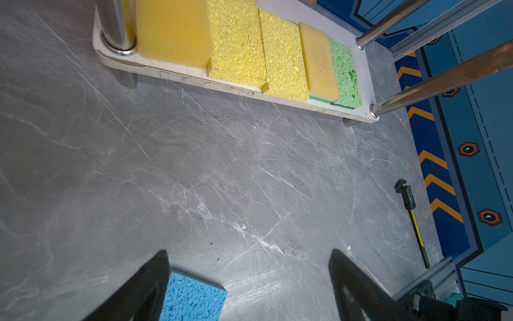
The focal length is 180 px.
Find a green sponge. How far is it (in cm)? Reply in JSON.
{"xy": [350, 99], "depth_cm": 32.0}
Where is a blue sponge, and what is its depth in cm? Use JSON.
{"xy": [195, 299], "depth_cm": 20.8}
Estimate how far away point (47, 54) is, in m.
0.20
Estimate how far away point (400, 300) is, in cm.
41.7
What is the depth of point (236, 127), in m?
0.29
